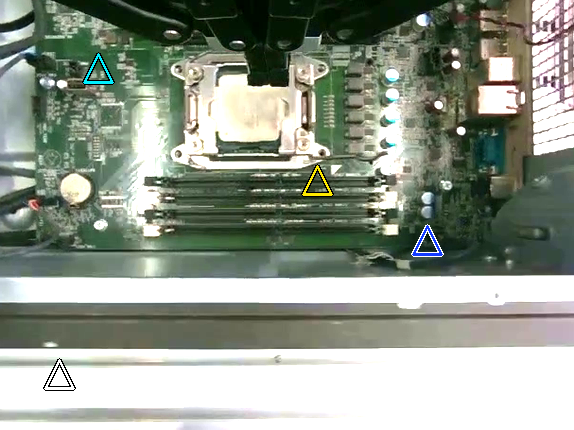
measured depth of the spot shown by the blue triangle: 24.6 centimetres
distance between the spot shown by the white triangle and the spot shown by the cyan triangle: 21.9 centimetres
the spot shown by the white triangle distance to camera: 27.3 centimetres
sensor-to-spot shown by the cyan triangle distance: 24.7 centimetres
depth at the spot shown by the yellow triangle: 24.5 centimetres
